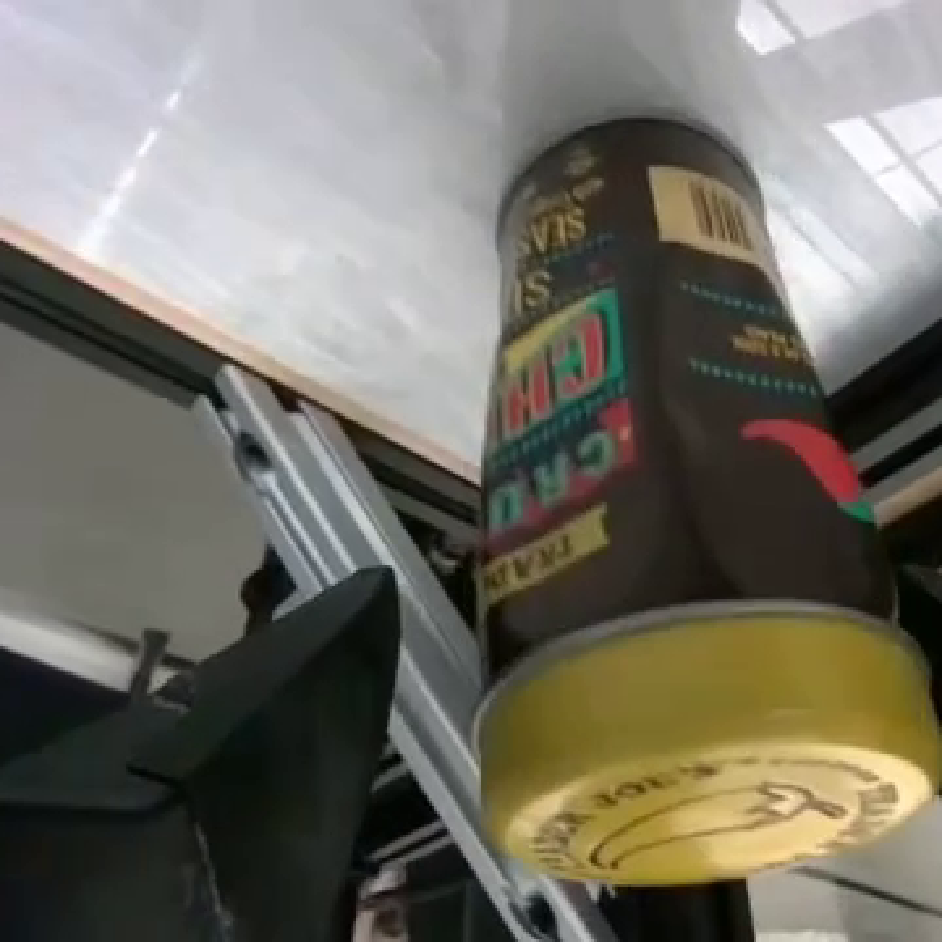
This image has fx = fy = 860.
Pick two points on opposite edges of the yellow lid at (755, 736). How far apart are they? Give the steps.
Physical span ≈ 4.5 cm
Edge pixels: (484, 804), (924, 694)
Apparent span = √((924 - 484)² + (804 - 694)²) = 454 px
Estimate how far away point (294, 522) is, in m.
0.192
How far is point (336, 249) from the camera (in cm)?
17.0
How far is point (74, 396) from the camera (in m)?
0.230
